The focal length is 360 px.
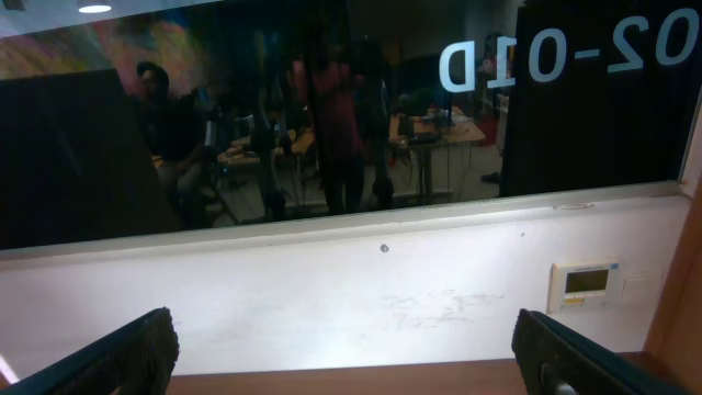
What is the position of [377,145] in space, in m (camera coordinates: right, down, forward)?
(0.058, -0.098, 0.688)

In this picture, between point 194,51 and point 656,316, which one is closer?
point 194,51

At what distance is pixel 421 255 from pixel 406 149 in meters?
0.221

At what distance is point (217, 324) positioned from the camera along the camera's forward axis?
84.4 cm

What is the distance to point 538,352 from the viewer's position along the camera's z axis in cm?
8.4

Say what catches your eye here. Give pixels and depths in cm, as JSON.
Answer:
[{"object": "wall panel", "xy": [591, 281], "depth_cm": 72.9}]

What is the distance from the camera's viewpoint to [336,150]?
0.698m

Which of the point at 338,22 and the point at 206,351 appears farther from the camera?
the point at 206,351

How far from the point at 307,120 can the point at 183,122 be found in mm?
246

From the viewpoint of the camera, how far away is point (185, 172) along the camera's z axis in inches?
29.09

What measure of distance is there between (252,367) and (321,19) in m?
0.813

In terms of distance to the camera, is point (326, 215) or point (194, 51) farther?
point (326, 215)

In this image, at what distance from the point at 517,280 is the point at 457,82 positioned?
1.404 ft

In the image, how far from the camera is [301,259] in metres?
0.761

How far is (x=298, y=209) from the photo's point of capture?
0.756m

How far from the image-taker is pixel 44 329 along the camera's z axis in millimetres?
883

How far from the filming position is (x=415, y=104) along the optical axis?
25.67 inches

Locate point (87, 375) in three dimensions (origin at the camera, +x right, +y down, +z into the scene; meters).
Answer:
(-0.047, 0.032, 0.063)
